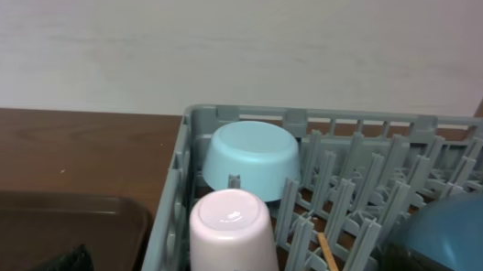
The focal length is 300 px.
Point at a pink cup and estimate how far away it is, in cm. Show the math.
Location: (231, 233)
Opposite edges: (191, 262), (275, 251)
Span in pixels = sqrt((275 - 191)^2 + (262 - 251)^2) = 85 px
Actual span: about 6.0 cm
Distance from the camera = focal length * actual span / span in pixels = 300 * 6.0 / 85 = 21.2 cm
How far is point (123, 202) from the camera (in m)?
0.358
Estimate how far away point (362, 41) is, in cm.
55.3
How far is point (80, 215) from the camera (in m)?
0.345
